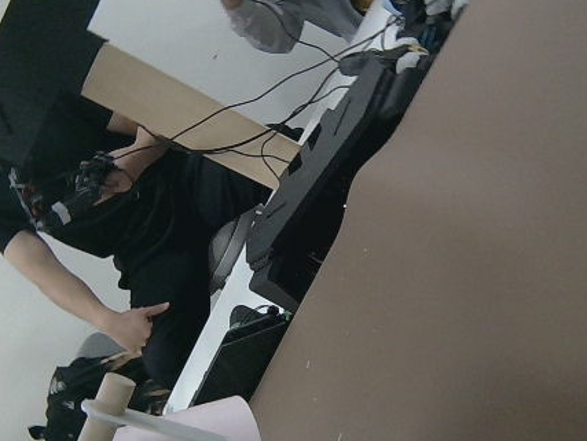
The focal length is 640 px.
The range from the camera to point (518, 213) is 35.7 cm.
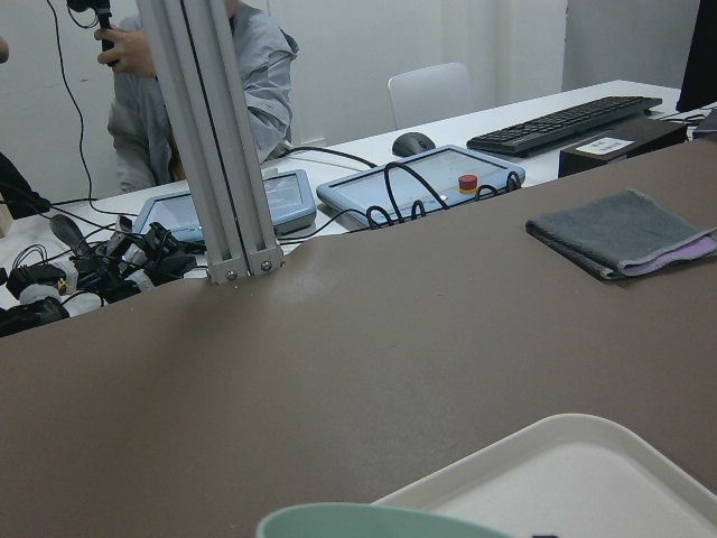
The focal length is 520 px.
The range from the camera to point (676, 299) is 39.0 cm.
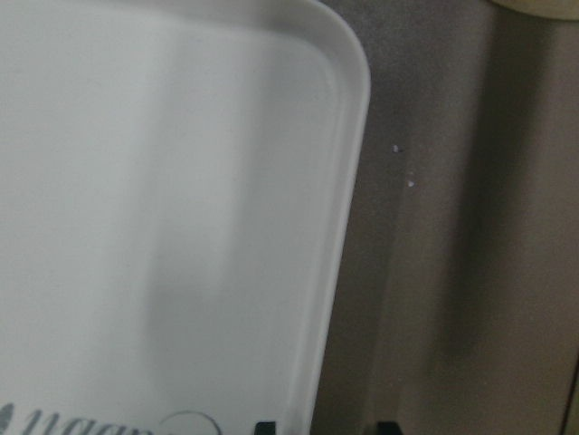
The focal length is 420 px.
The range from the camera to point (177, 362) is 15.7 cm.
